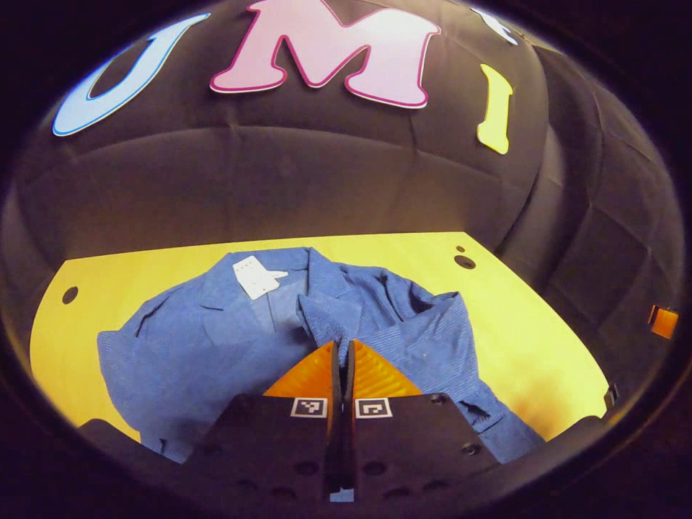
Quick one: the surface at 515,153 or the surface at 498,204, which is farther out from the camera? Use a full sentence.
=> Of the pair the surface at 498,204 and the surface at 515,153, the one farther out is the surface at 498,204.
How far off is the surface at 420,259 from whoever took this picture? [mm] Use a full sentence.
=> The camera depth at the surface at 420,259 is 430 millimetres.
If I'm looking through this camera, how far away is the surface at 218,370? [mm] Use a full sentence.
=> The estimated depth of the surface at 218,370 from the camera is 194 millimetres.
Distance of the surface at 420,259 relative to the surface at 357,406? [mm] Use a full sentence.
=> The Euclidean distance from the surface at 357,406 to the surface at 420,259 measures 394 millimetres.
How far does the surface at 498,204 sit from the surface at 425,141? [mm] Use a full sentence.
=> A string stretched from the surface at 425,141 to the surface at 498,204 would measure 331 millimetres.
